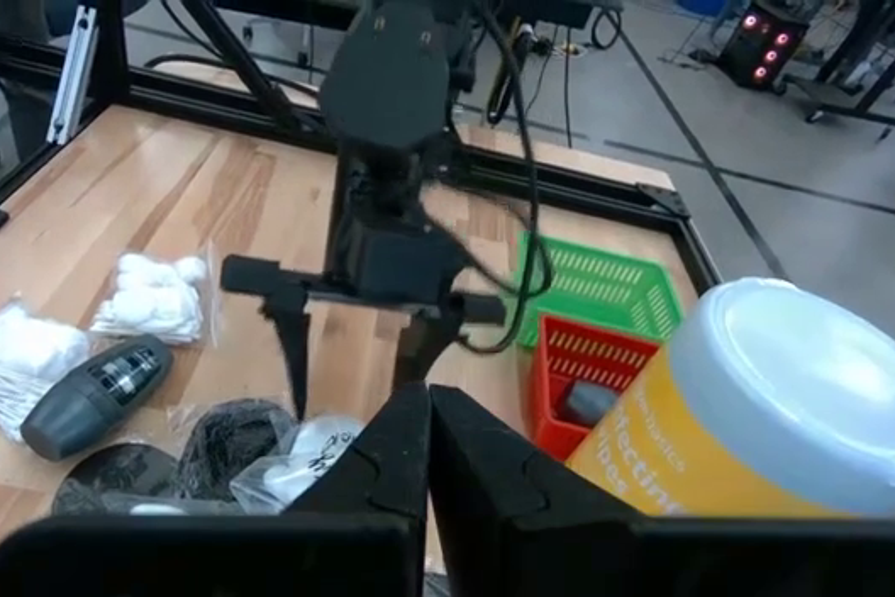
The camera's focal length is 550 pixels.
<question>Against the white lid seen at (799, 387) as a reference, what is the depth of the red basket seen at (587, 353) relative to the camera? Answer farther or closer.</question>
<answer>farther</answer>
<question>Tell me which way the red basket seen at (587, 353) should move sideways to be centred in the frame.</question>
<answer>left</answer>
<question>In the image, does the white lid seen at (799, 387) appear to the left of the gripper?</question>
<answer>no</answer>
